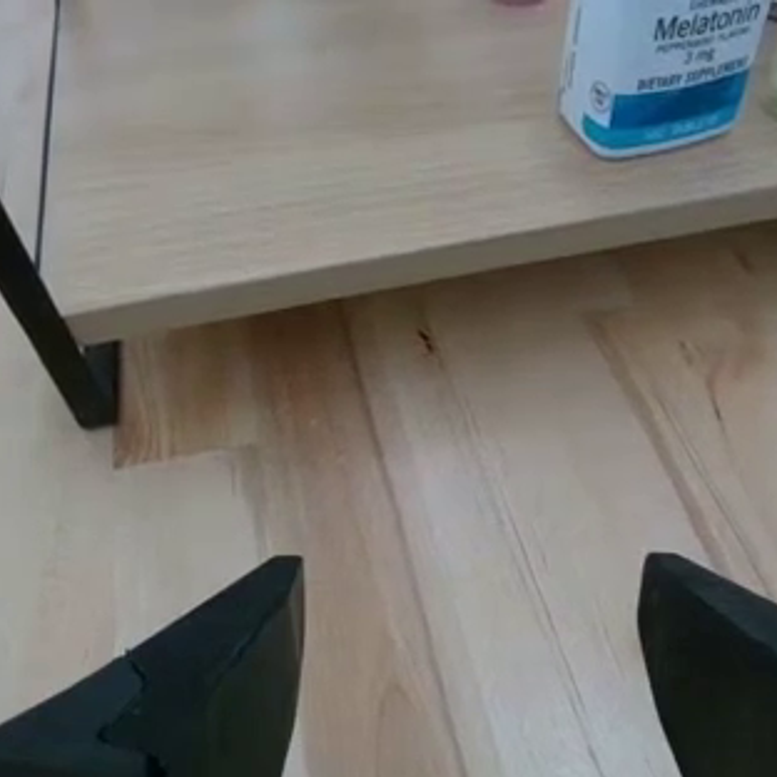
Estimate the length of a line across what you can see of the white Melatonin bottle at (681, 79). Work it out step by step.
Actual size ≈ 5.3 cm
Edges: (559, 79), (748, 79)
Apparent size = 748 - 559 = 189 px
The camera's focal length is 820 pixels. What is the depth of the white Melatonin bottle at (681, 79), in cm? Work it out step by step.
Distance = focal length × actual size / apparent size = 820 × 5.3 / 189 = 23.0 cm
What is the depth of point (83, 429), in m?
0.25
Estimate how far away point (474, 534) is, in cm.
22.4
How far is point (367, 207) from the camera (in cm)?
23.9
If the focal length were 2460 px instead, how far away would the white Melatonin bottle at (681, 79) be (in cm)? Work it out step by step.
Distance = focal length × actual size / apparent size = 2460 × 5.3 / 189 = 69.0 cm
